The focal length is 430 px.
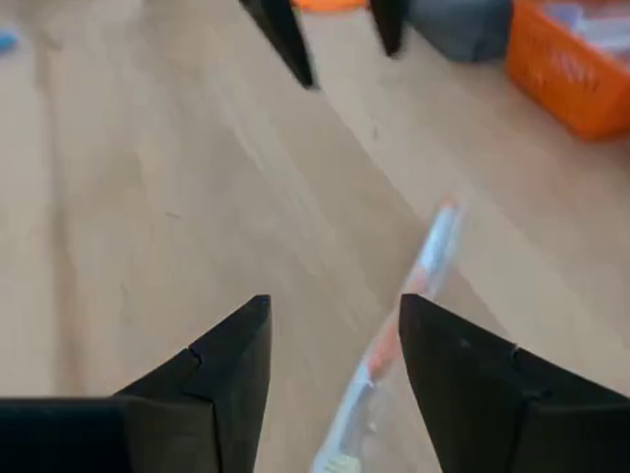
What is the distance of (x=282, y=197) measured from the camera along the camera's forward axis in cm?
25.7

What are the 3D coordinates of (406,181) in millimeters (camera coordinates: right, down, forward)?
(56, -34, 269)

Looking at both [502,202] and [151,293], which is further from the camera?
[502,202]

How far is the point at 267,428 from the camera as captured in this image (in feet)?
0.58

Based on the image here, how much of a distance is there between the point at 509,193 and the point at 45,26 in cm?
42.0

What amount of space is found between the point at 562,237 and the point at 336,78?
19.7 centimetres

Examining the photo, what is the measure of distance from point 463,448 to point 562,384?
0.02m

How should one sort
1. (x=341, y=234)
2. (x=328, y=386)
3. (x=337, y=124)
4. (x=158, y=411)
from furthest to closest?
(x=337, y=124) → (x=341, y=234) → (x=328, y=386) → (x=158, y=411)

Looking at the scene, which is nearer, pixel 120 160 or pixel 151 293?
pixel 151 293

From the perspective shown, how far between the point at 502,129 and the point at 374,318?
18.0 centimetres

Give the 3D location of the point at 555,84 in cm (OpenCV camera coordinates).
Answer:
(16.4, -10.4, 29.7)

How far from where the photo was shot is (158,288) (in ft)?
0.71

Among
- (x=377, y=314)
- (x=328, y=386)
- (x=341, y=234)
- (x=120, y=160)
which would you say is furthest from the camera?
(x=120, y=160)

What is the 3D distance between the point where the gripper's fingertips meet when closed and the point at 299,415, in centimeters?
9.2

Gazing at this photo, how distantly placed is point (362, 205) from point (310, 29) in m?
0.21

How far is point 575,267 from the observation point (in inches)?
9.20

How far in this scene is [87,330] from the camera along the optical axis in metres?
0.20

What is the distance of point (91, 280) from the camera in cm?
21.7

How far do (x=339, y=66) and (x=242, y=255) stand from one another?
7.81 inches

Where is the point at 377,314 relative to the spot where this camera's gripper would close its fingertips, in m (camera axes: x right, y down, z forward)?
(0.026, 0.020, 0.102)

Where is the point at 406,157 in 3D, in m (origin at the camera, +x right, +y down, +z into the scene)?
(0.059, -0.052, 0.283)

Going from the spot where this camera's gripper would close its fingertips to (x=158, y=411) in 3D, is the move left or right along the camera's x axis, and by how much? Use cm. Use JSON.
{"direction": "left", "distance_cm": 2.0}

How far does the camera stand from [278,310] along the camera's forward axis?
0.21 metres

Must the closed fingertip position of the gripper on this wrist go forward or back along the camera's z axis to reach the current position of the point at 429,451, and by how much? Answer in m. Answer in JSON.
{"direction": "forward", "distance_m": 0.065}

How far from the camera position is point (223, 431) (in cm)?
6.1

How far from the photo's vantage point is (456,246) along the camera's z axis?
23.9cm

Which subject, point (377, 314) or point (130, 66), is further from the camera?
point (130, 66)
